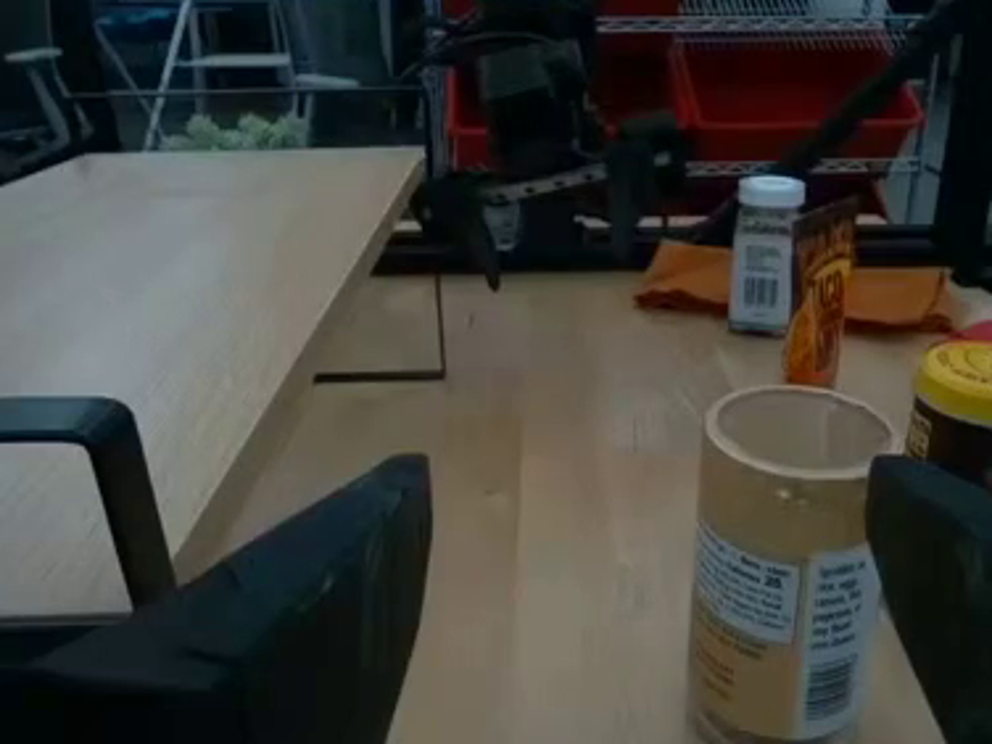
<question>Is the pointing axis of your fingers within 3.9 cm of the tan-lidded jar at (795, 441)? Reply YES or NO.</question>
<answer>NO</answer>
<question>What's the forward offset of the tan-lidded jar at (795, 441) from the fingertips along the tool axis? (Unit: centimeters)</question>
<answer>Approx. 15.2 cm.</answer>
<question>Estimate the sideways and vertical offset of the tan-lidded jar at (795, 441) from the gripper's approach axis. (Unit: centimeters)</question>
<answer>Right 6.0 cm, down 6.7 cm.</answer>
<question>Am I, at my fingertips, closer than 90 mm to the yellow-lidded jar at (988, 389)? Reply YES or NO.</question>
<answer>NO</answer>
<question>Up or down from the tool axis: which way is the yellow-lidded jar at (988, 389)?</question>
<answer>Down.</answer>
